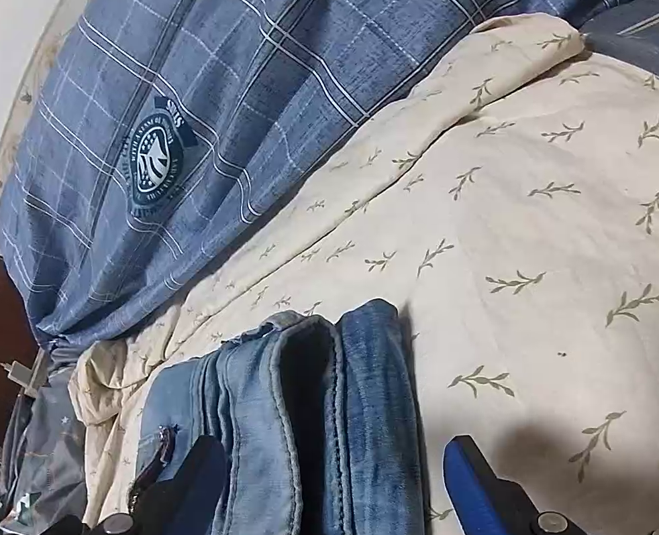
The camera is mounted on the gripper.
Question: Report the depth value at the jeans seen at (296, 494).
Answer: approx. 0.155 m

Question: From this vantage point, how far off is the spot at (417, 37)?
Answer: approx. 0.339 m

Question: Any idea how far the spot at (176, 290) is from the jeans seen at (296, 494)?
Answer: approx. 0.468 m

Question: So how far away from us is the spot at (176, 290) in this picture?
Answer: approx. 0.569 m

